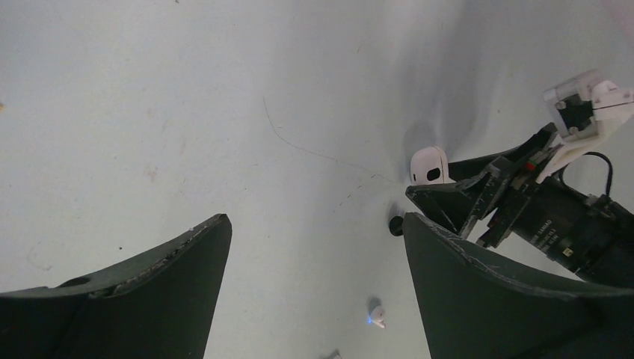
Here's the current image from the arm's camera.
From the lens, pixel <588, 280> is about 243 millimetres away.
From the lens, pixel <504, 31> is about 403 millimetres away.
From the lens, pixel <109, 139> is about 228 millimetres away.
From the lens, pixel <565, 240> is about 248 millimetres away.
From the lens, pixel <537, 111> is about 460 millimetres away.
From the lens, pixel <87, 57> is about 216 millimetres away.
